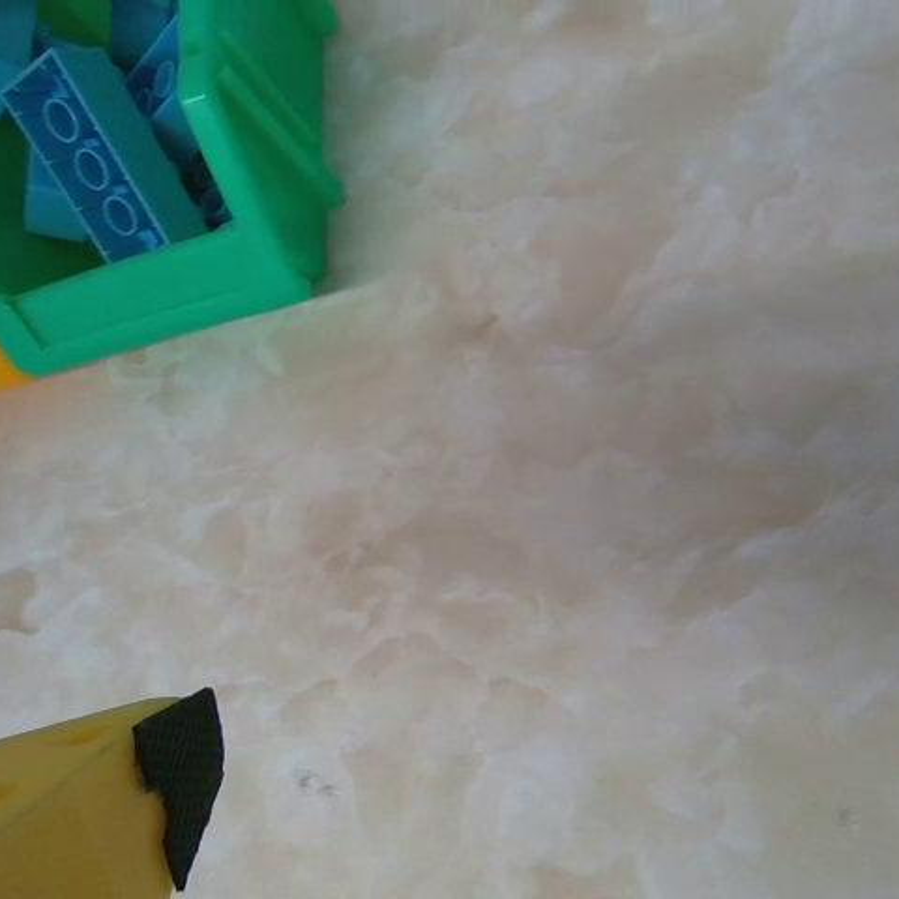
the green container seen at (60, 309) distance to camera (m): 0.255
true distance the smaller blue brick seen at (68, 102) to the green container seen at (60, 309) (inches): 2.7
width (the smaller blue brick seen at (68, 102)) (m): 0.035
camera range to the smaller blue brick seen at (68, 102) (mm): 233
